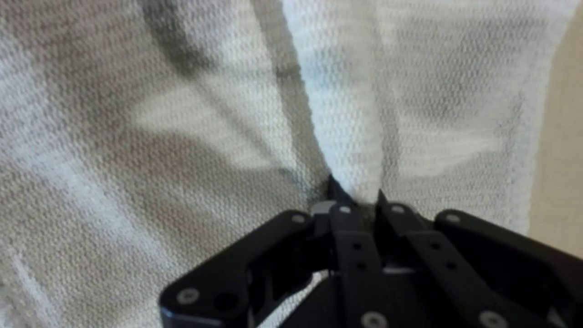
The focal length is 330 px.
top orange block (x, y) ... top orange block not found
cloth pixel ... (137, 196)
